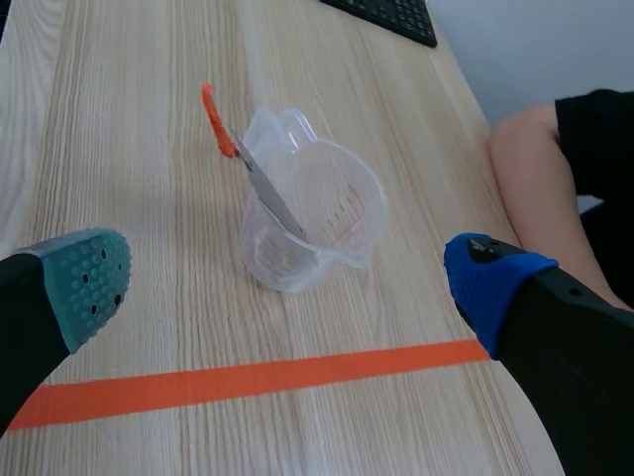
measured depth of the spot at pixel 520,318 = 85 mm
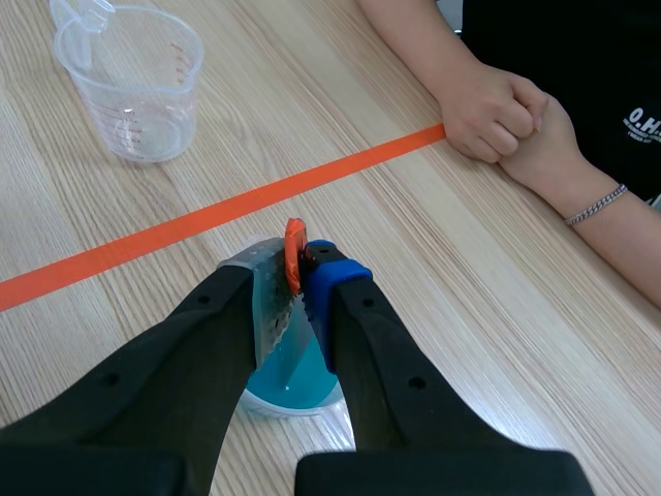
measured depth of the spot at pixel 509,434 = 306 mm
